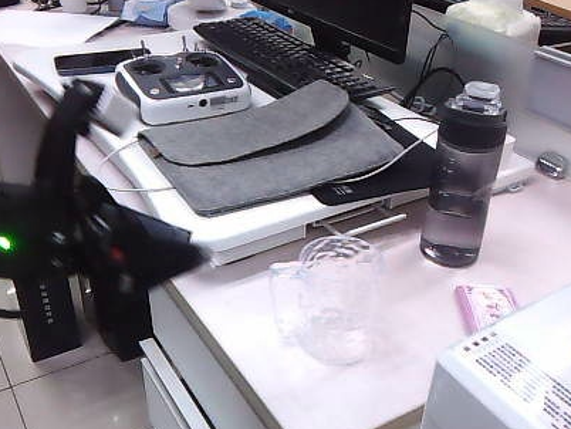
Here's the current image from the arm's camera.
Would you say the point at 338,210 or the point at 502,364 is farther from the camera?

The point at 338,210.

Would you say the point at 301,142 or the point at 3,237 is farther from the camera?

The point at 301,142.

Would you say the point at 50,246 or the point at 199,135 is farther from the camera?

The point at 199,135.

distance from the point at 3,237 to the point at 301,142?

52.9 cm.

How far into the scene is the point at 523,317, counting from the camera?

35.1 cm.

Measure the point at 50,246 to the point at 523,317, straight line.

27.9 cm.

